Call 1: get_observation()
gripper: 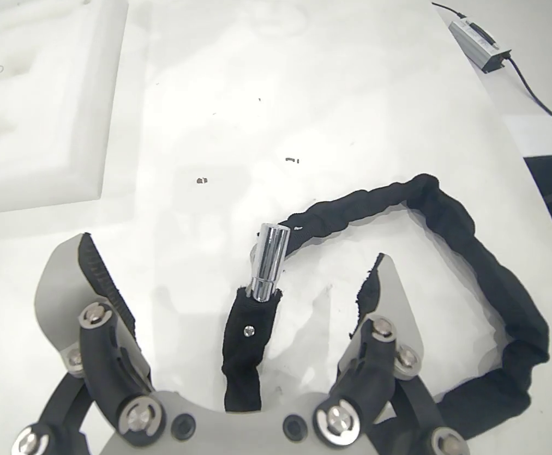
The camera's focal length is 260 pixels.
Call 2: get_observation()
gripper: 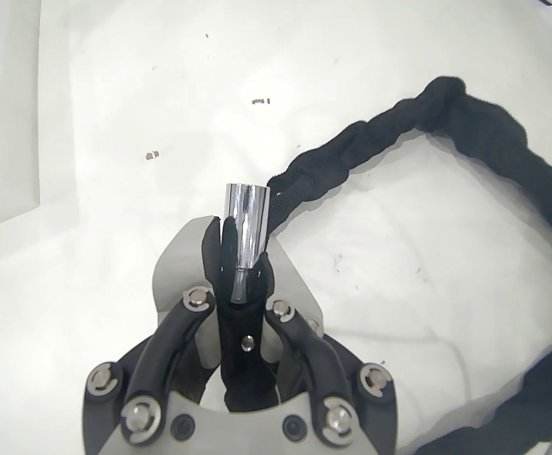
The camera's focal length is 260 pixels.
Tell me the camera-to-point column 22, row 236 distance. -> Looks like 158 mm.
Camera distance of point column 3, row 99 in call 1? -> Maybe 212 mm.
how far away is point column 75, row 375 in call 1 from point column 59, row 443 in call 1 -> About 21 mm, straight-line.
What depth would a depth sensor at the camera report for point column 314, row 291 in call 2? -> 138 mm, roughly.
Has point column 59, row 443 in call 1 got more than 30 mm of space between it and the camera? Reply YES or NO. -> YES
